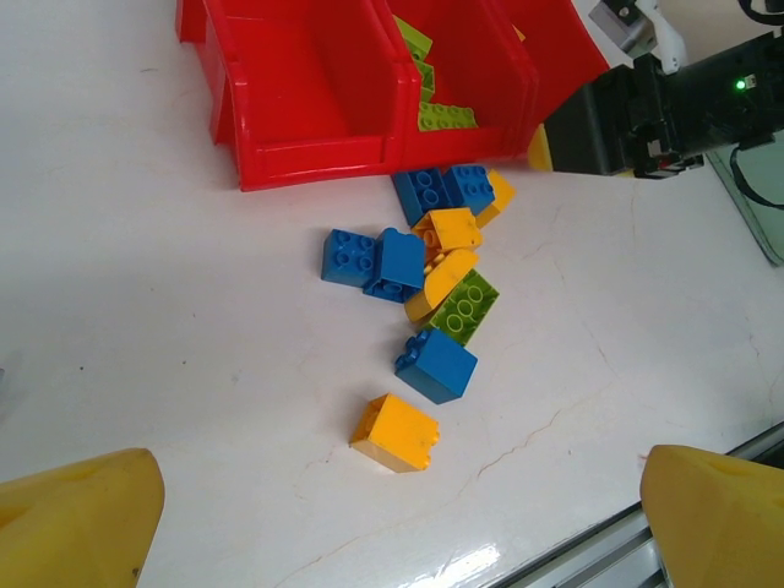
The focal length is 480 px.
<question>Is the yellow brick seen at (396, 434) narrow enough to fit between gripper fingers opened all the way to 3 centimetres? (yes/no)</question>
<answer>No</answer>
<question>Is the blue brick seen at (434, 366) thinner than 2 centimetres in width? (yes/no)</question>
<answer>No</answer>
